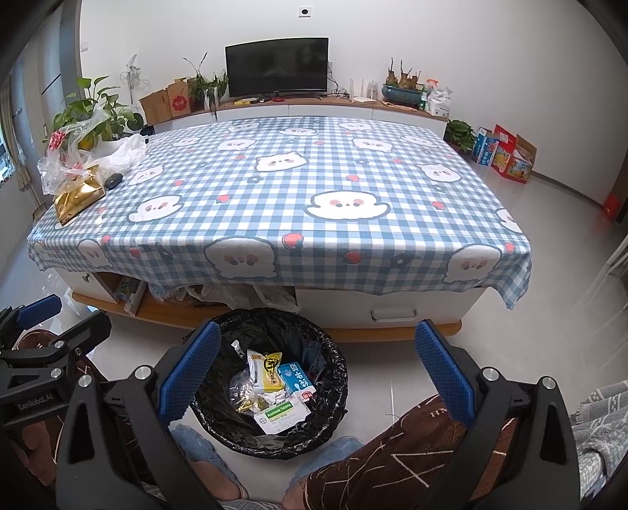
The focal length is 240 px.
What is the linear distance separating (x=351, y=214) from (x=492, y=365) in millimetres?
730

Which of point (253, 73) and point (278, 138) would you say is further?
point (253, 73)

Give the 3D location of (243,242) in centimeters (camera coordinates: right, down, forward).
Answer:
(-9.9, -1.7, 30.3)

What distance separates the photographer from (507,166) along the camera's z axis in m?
1.529

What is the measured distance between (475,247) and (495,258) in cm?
4.9

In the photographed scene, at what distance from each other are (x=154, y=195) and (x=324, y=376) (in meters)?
0.474

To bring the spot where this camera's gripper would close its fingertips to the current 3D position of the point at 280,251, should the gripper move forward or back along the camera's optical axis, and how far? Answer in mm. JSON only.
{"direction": "forward", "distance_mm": 179}

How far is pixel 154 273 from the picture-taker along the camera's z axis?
1.116 ft

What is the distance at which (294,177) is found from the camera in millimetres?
413

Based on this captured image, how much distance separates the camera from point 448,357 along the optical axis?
7.7cm

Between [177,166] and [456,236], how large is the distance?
0.584 meters

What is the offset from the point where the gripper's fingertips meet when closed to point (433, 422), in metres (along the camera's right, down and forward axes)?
(0.099, 0.111, 0.030)

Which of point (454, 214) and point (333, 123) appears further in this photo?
point (333, 123)

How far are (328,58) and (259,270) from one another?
68.52 inches

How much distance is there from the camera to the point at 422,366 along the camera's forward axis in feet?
2.046

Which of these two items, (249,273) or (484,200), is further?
(484,200)

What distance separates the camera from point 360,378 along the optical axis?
24.00 inches

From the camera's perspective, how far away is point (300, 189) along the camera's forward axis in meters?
0.387

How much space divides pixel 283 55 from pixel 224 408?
1882mm

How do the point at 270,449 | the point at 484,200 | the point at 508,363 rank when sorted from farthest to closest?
the point at 508,363, the point at 484,200, the point at 270,449

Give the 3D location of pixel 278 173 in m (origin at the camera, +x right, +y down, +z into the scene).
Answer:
(-0.076, -0.150, 0.424)

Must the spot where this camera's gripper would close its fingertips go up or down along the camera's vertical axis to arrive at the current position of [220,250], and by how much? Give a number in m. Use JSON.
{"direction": "up", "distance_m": 0.043}

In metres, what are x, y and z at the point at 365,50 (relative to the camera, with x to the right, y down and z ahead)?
(0.324, -1.470, 1.247)

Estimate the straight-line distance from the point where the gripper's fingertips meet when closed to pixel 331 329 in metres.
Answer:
0.424

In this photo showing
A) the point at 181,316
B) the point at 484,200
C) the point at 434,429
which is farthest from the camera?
the point at 181,316

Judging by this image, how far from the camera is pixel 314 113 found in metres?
1.452

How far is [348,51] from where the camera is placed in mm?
1265
